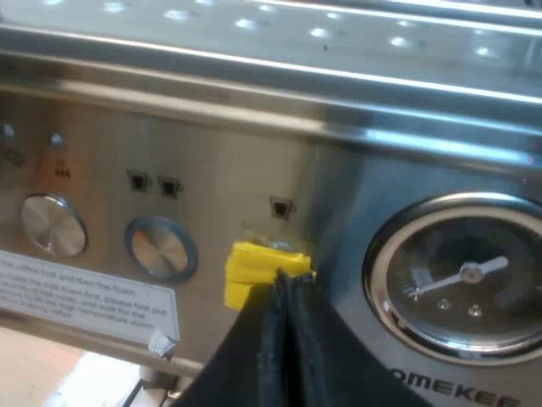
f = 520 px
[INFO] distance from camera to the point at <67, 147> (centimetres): 12.0
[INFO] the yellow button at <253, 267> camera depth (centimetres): 11.7
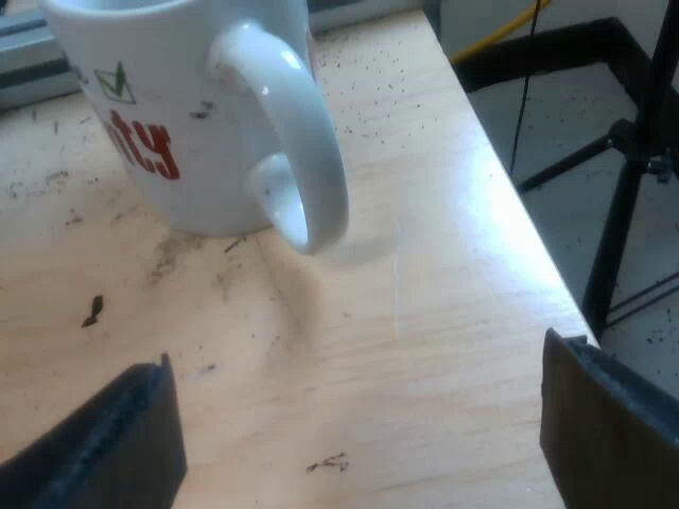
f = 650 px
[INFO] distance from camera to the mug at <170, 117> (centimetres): 20.3
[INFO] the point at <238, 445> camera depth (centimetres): 20.1
